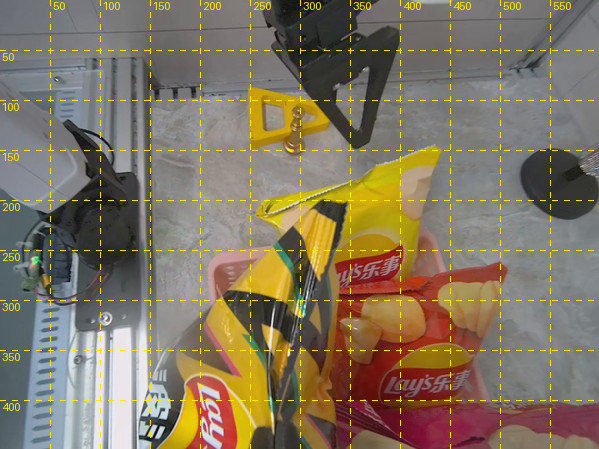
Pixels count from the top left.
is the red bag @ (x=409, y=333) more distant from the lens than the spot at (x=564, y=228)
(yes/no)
no
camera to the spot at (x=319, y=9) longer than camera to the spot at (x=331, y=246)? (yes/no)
yes
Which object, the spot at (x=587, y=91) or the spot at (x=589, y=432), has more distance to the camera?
spot at (x=587, y=91)
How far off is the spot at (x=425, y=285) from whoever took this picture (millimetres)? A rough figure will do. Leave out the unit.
259
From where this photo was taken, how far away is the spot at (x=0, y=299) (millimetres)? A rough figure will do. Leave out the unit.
346
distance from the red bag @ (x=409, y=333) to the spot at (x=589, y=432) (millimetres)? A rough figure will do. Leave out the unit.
112
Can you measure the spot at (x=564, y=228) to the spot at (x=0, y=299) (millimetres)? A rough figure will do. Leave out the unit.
789
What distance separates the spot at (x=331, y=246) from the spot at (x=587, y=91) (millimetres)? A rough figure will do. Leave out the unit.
702
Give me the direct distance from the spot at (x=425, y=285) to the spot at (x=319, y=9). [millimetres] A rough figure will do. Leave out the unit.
207
